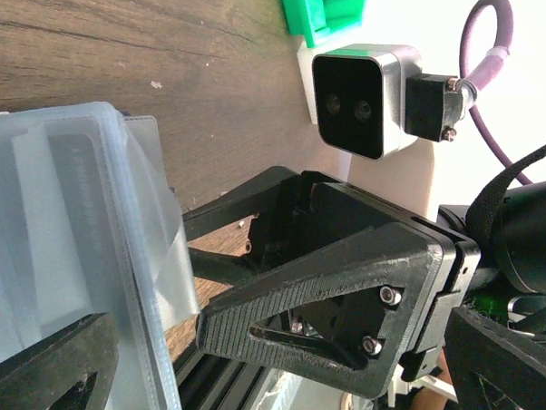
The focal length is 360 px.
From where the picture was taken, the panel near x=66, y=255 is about 10 centimetres away.
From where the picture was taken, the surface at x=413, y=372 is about 14 centimetres away.
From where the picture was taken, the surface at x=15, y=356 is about 7 centimetres away.
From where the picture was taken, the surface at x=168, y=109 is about 21 centimetres away.
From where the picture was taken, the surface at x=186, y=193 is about 22 centimetres away.
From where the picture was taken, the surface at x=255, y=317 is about 11 centimetres away.
